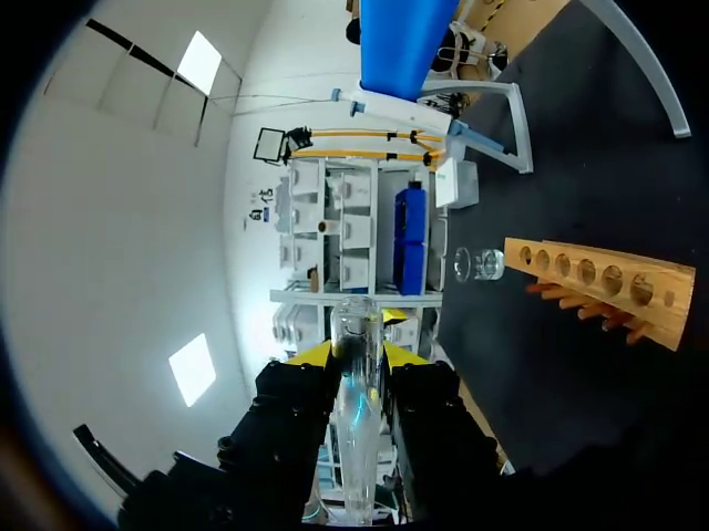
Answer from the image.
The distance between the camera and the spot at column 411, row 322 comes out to 1.85 metres.
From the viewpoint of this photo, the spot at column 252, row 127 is 2.21 metres away.
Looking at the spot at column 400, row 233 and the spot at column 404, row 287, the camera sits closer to the spot at column 404, row 287.
